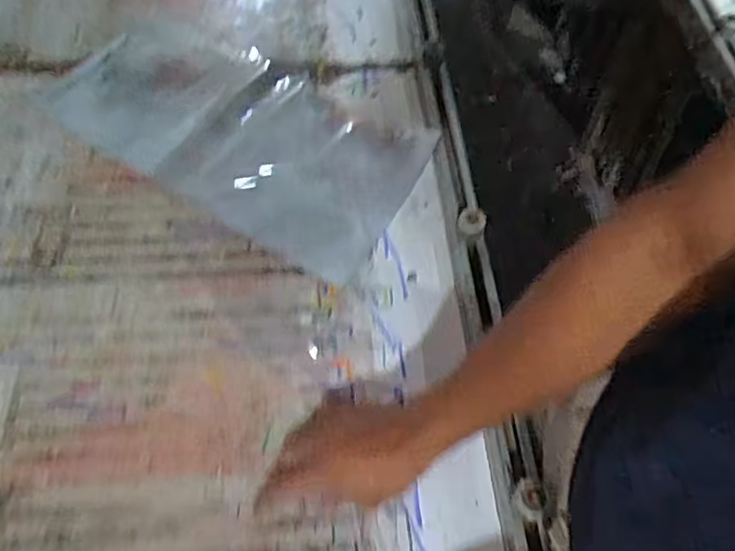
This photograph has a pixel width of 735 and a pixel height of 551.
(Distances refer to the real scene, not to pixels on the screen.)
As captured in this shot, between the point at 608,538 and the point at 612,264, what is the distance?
0.526ft

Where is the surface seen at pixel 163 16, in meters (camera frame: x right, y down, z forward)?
(-0.287, -0.364, 0.825)

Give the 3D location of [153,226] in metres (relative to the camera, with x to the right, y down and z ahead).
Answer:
(-0.247, -0.057, 0.679)

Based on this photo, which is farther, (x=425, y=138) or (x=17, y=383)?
(x=425, y=138)

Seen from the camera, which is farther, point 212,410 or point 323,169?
point 323,169

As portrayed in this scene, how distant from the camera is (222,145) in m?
0.738

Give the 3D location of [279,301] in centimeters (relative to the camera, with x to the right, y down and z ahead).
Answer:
(-9.6, 2.8, 64.2)

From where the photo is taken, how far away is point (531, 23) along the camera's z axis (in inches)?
72.20

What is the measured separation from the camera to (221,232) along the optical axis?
68.4cm

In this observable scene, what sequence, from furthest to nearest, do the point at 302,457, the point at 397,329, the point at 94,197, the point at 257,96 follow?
the point at 257,96, the point at 94,197, the point at 397,329, the point at 302,457

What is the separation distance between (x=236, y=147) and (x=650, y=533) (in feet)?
1.986

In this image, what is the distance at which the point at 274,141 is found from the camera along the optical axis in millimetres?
749

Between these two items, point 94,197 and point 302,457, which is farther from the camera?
point 94,197

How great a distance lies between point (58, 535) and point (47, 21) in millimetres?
712

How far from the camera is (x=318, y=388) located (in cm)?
59.1

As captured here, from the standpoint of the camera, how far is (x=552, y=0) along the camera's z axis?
174.4 centimetres

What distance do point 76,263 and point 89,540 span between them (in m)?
0.290

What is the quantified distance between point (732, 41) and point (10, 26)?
1.083 m

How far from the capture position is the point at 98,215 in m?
0.682

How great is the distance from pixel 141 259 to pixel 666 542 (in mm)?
558

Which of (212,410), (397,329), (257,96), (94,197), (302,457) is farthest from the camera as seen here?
(257,96)

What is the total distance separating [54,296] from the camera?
630mm

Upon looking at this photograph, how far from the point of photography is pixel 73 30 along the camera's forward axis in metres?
0.838
